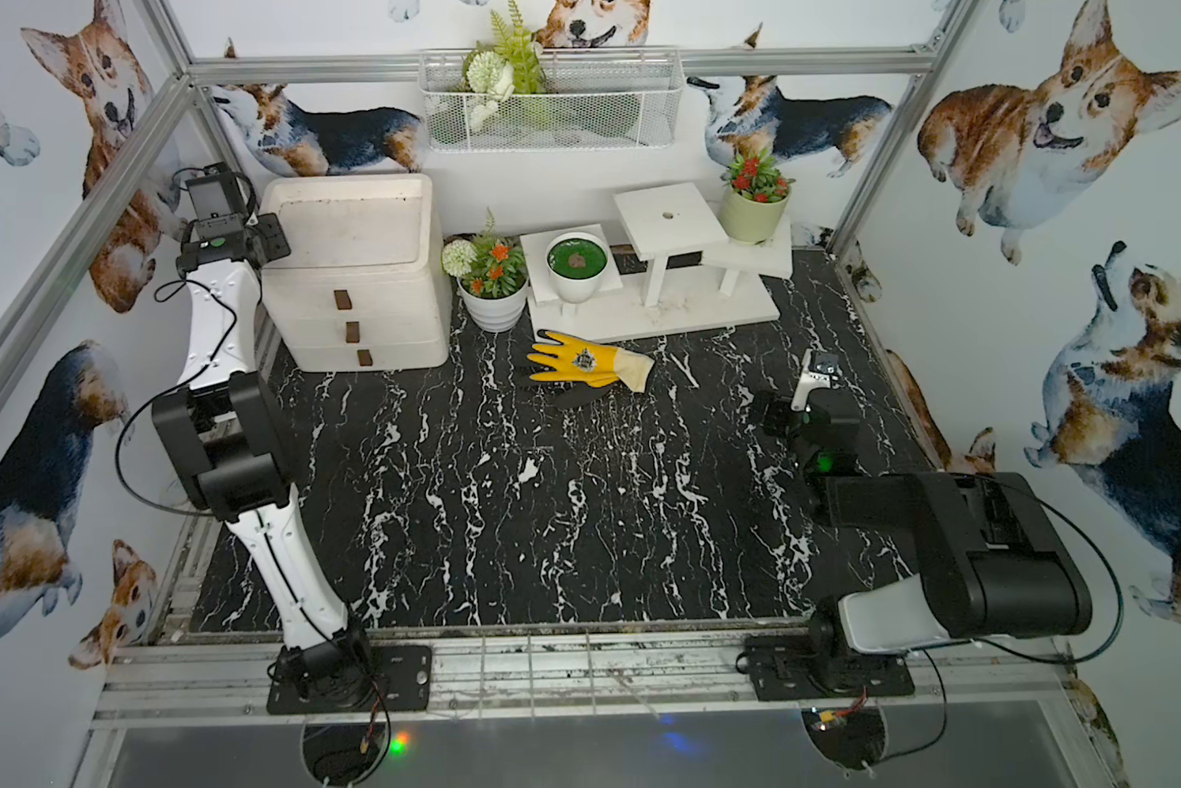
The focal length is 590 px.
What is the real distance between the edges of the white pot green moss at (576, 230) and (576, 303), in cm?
11.6
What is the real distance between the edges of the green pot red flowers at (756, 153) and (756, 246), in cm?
17.6
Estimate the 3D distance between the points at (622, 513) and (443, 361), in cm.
40.8
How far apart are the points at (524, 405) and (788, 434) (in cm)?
41.6
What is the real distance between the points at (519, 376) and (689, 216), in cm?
40.2
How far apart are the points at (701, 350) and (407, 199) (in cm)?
58.9
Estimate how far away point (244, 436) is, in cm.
53.1
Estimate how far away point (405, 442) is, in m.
0.971
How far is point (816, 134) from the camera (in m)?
1.077
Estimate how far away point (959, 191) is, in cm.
93.8
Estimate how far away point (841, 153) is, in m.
1.111
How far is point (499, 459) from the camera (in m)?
0.951
